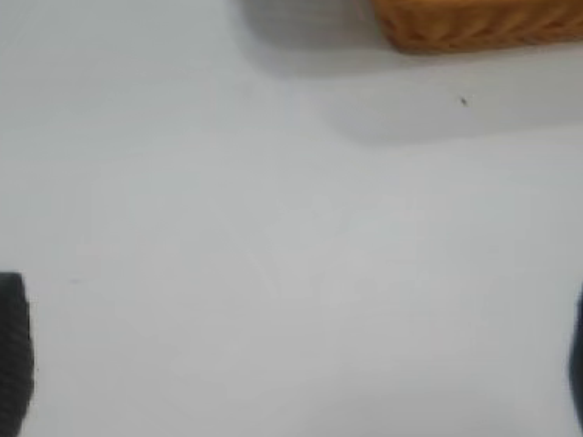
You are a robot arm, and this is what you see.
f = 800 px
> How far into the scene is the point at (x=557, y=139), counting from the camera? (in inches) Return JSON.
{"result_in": 15.8}
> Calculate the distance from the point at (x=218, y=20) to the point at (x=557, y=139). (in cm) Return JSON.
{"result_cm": 19.4}
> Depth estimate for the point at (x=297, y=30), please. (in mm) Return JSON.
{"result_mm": 442}
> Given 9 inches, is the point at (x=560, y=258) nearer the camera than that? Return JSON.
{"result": false}
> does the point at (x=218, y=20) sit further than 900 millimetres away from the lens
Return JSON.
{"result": false}
